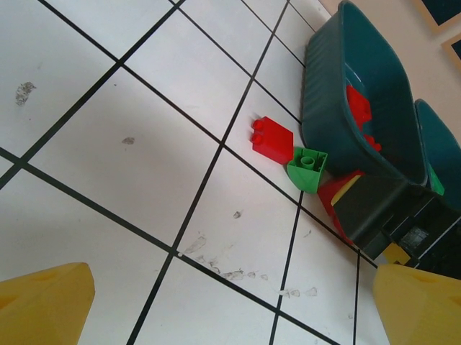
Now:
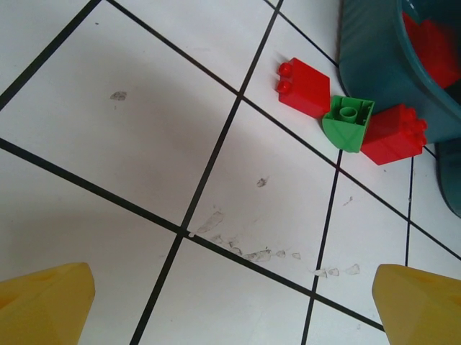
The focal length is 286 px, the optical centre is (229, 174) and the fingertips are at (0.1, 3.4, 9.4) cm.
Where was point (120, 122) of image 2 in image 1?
[128, 161]
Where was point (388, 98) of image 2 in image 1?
[338, 153]
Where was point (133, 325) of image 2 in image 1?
[130, 327]
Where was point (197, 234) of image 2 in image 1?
[184, 254]
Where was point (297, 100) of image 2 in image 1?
[267, 150]
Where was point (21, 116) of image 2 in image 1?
[53, 151]
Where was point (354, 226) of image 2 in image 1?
[313, 254]
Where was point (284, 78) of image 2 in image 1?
[257, 132]
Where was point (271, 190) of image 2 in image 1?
[245, 222]
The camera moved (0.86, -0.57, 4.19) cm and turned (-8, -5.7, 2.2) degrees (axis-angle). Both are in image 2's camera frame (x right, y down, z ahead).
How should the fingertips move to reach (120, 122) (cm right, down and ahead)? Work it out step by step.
Match in image 1: (128, 161)
Lens distortion: small
With the camera's turn undone = (128, 161) rotated by (8, 5.7, -2.2) degrees = (157, 125)
Parallax in x = 157 - 120 = 37 px
Pixels from centre = 157 - 229 = -72 px
Depth = (focal length · move right - pixels from centre · move ahead) / parallax = (286 · 0.86 - (-72) · 4.19) / 37 = (245.96 - (-301.68)) / 37 = 547.64 / 37 = 14.8 cm
Right of the camera = (x - centre x) · depth / focal length = (120 - 229) · 14.8 / 286 = -5.6 cm
Down from the camera = (y - centre y) · depth / focal length = (122 - 174) · 14.8 / 286 = -2.7 cm
Offset = (right, down, depth) - fingertips = (-5.6, -2.7, 14.8) - (0.1, 3.4, 9.4) = (-5.7, -6.1, 5.4) cm
Would closing now pinch that exact spot? no
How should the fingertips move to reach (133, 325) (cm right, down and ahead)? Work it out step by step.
Match in image 1: (130, 327)
Lens distortion: small
With the camera's turn undone = (130, 327) rotated by (8, 5.7, -2.2) degrees = (170, 278)
Parallax in y = 278 - 325 = -47 px
Pixels from centre = 278 - 174 = 104 px
Depth = (focal length · move down - pixels from centre · move ahead) / parallax = (286 · (-0.57) - 104 · 4.19) / (-47) = (-163.02 - 435.76) / (-47) = -598.78 / (-47) = 12.7 cm
Right of the camera = (x - centre x) · depth / focal length = (133 - 229) · 12.7 / 286 = -4.3 cm
Down from the camera = (y - centre y) · depth / focal length = (325 - 174) · 12.7 / 286 = 6.7 cm
Offset = (right, down, depth) - fingertips = (-4.3, 6.7, 12.7) - (0.1, 3.4, 9.4) = (-4.4, 3.3, 3.3) cm
Would closing now pinch that exact spot? no
